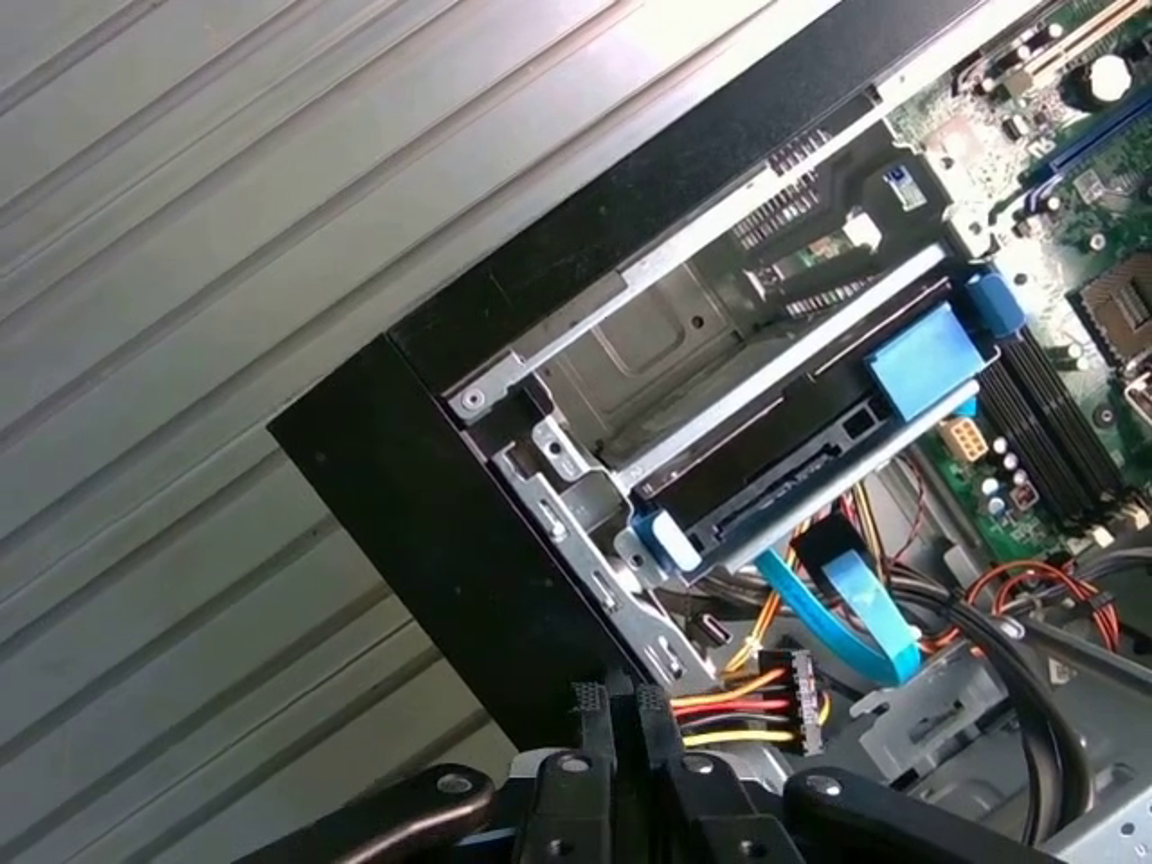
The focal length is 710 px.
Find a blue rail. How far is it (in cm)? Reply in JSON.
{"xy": [926, 355], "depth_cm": 18.7}
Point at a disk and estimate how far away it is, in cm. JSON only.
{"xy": [792, 477], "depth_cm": 19.2}
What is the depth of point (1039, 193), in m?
0.321
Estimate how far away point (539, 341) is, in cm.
17.1
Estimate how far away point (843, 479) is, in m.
0.197
